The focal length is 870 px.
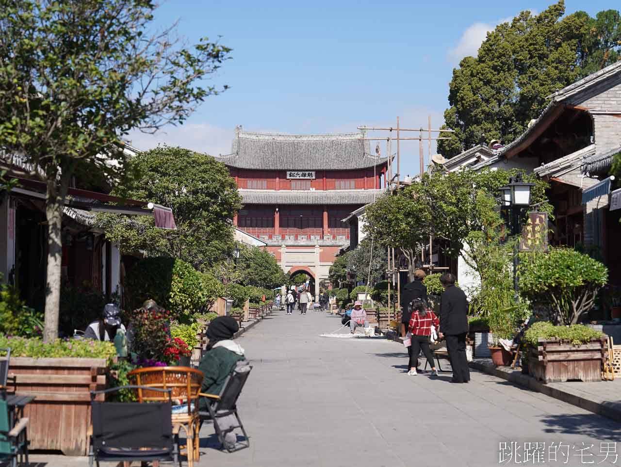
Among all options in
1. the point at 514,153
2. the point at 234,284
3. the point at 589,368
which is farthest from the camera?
the point at 234,284

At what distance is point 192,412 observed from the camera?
25.0 feet

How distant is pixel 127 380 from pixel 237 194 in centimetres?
1707

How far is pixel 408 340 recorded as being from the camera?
55.2 ft

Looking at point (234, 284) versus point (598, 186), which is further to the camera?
point (234, 284)

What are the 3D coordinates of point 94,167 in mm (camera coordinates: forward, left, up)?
(10297, 2561, 784)

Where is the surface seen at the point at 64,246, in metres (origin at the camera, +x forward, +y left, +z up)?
(18.12, 5.14, -0.27)

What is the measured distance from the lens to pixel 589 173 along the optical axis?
17.9 meters

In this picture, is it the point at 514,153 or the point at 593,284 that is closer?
the point at 593,284

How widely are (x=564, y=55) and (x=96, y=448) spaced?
138ft

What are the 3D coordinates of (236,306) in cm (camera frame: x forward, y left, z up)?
(4047, 345, -342)

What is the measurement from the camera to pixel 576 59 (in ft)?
148

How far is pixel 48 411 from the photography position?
7.57 metres

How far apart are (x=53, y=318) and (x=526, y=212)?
497 inches

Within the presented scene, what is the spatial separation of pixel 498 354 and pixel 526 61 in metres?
31.4

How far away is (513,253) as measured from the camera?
55.0ft

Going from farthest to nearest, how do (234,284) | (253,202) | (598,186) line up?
(253,202) > (234,284) > (598,186)

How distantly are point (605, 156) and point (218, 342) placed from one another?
438 inches

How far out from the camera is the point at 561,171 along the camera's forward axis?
67.5 ft

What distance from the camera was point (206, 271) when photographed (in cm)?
3181

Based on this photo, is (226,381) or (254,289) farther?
(254,289)

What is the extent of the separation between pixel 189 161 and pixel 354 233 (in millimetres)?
45284

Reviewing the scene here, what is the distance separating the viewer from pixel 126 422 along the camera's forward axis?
237 inches
